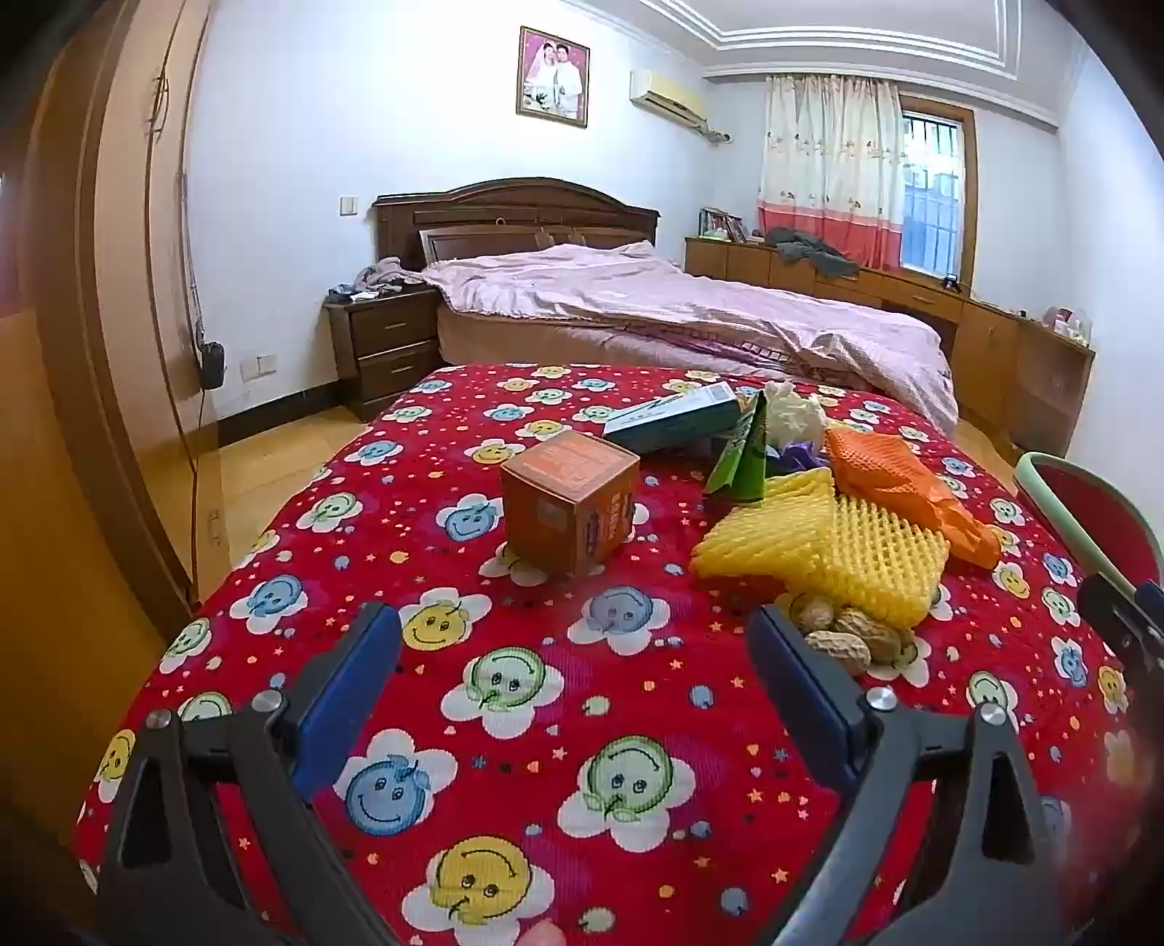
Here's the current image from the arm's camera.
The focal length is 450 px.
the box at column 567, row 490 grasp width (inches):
2
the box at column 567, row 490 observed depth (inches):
7
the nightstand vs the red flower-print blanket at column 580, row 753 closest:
red flower-print blanket
